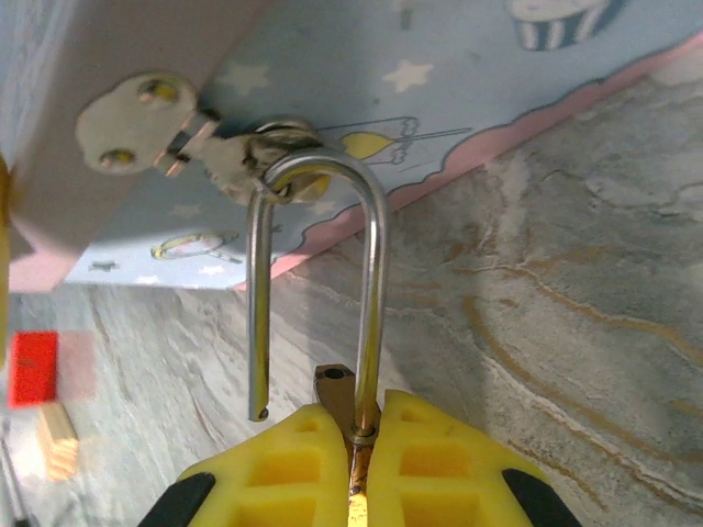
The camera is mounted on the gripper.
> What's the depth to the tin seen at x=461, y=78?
6.4 cm
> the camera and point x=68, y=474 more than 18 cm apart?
yes
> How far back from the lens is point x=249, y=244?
7.4 cm
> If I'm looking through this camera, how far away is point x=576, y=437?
7.5 cm
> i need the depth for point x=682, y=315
6.5 cm
